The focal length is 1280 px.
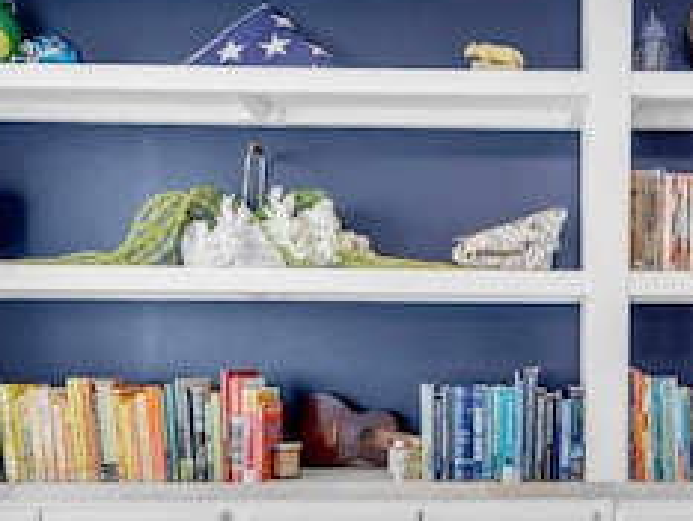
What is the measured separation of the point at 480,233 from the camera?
138 inches

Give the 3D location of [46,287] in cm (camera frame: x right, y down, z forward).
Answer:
(-74, 7, 338)

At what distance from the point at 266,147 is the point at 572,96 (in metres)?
0.90

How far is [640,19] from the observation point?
11.9 ft

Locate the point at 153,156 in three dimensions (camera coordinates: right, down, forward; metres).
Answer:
(-0.53, -0.28, 3.76)

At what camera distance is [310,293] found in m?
3.34

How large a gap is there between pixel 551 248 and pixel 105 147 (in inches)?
51.1

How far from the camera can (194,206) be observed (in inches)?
137

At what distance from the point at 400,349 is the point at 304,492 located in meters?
0.59

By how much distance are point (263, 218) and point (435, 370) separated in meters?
0.64

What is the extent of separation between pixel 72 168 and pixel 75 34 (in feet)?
1.23

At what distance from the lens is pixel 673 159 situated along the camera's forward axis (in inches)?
142

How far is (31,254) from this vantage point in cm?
378

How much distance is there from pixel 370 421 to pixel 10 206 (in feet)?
3.83

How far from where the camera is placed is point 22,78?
3.40 m

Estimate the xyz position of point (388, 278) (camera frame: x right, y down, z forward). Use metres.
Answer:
(0.11, 0.05, 3.28)

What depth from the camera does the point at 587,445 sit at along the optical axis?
10.5 ft

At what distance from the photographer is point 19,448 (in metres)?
3.37
